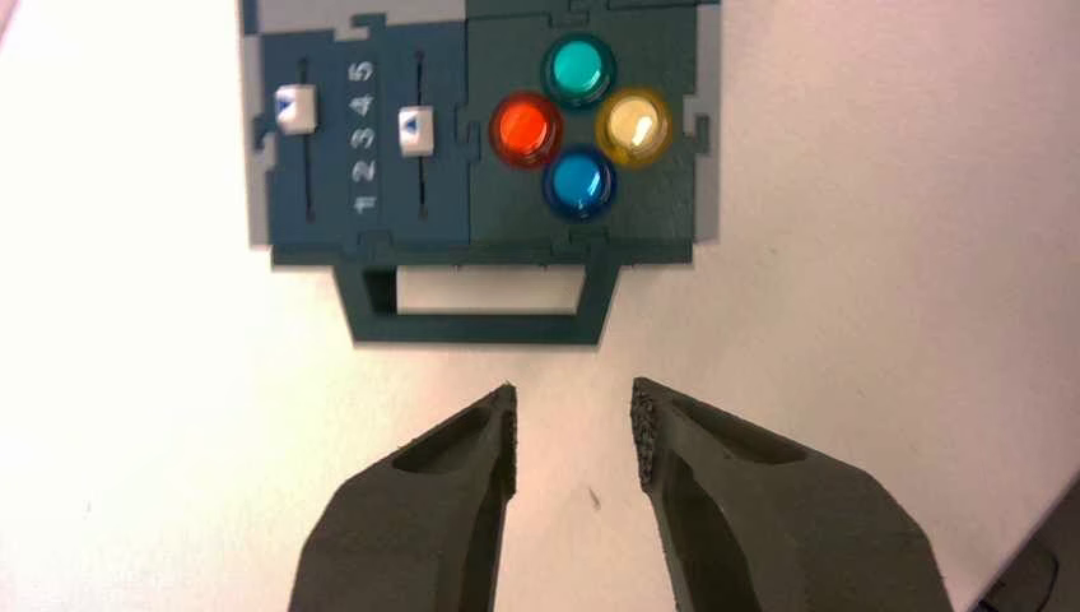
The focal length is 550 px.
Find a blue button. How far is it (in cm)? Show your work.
Position in the image: (578, 182)
Opposite edges: (555, 212), (604, 158)
Size in pixels = √((604 - 555)² + (212 - 158)²) = 73 px
True size ≈ 3.1 cm
Depth = focal length × true size / size in pixels = 550 × 3.1 / 73 = 23.4 cm
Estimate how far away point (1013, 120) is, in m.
0.292
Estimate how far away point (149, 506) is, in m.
0.380
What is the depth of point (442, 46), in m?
0.243
